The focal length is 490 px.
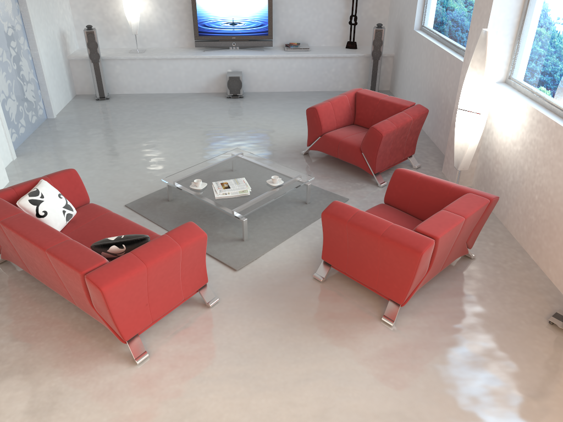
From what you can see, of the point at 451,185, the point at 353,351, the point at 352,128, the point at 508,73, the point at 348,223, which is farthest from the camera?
the point at 352,128

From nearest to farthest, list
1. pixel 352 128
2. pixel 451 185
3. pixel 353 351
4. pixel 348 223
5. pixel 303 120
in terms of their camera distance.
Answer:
pixel 353 351
pixel 348 223
pixel 451 185
pixel 352 128
pixel 303 120

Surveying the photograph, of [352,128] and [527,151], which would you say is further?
[352,128]

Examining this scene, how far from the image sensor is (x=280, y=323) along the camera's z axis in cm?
367

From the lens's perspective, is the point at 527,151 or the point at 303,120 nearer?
the point at 527,151

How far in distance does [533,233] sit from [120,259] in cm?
351

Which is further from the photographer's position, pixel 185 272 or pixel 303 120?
pixel 303 120

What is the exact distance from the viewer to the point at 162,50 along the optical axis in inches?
335

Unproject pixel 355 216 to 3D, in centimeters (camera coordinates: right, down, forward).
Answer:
(56, 4, 370)

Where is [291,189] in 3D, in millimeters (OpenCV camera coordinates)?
(102, -218, 4889)

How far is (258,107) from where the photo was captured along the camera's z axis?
26.0 feet

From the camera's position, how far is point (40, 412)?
3.00 metres

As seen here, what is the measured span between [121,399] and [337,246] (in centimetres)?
192

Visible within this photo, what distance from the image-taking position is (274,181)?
4.95 meters

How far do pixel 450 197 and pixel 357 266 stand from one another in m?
1.00

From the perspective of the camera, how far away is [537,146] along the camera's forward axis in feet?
14.0

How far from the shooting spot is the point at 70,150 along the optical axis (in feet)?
21.0

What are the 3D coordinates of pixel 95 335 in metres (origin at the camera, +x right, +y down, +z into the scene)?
(-1.35, 0.91, 3.55)

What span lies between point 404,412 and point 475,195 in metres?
1.80

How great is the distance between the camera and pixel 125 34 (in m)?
8.56

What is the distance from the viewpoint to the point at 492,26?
469 centimetres

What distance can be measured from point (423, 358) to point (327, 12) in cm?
689

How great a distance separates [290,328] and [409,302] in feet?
3.29
